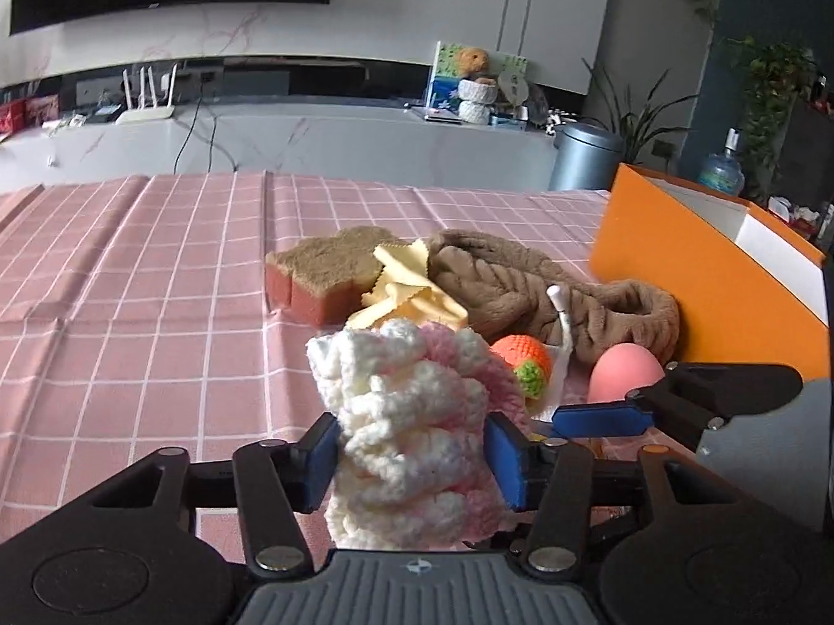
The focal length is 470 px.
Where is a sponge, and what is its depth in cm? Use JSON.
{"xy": [328, 272], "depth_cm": 30.8}
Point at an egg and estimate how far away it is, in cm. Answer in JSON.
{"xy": [623, 374], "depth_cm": 25.6}
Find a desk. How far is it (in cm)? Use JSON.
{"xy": [105, 296], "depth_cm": 30.5}
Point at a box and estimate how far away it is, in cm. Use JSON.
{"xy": [695, 283], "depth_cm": 30.3}
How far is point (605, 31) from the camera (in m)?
1.668
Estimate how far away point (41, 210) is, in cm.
41.0
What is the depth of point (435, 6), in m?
1.442
